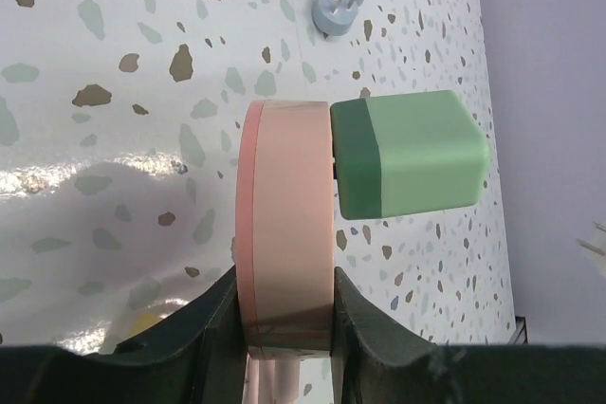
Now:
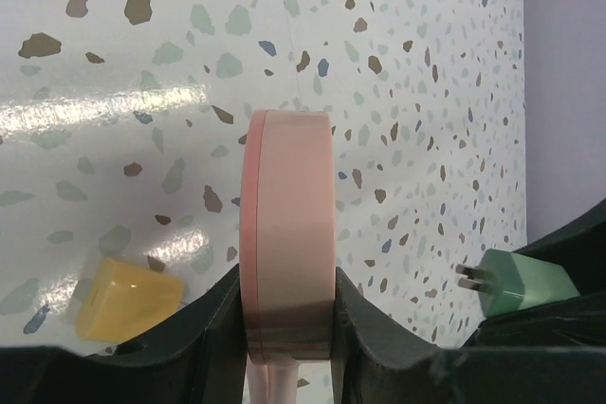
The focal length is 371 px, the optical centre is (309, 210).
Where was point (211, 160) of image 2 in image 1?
hidden
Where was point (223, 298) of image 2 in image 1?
on the gripper
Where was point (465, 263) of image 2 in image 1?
[462, 320]
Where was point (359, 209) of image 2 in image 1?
[370, 264]
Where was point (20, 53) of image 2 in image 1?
[74, 102]
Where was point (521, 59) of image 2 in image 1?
[491, 129]
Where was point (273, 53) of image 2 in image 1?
hidden
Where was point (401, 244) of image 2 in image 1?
[407, 301]
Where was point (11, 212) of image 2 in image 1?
[46, 260]
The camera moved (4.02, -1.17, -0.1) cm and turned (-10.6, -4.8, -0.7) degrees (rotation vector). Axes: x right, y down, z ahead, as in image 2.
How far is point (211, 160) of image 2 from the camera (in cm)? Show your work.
Match in image 1: hidden, so can't triangulate
Depth ≈ 25.0 cm
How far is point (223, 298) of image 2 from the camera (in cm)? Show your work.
Match in image 1: it moves with the camera, so can't triangulate
Depth ≈ 10.4 cm
